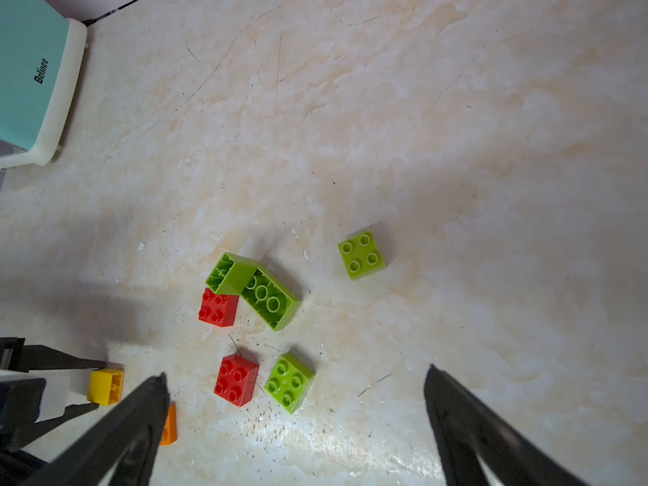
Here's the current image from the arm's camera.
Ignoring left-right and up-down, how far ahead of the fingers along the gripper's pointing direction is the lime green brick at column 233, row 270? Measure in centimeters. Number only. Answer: 13.5
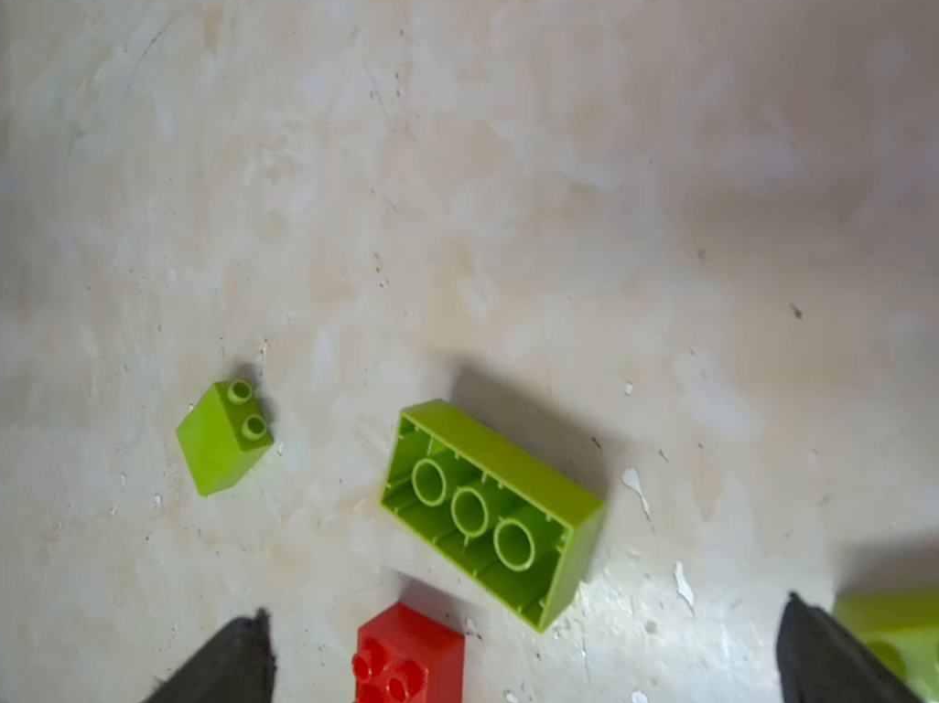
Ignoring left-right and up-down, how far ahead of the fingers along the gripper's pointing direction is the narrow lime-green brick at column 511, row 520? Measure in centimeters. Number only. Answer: 6.4
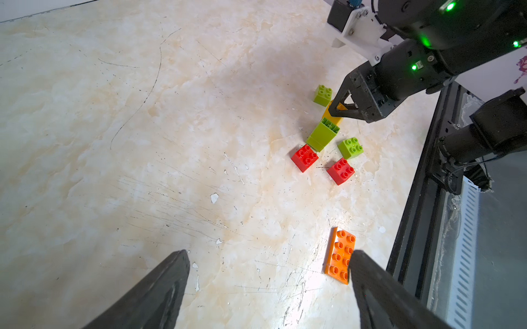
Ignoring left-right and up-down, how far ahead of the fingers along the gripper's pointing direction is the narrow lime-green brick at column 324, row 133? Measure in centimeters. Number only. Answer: 22.1
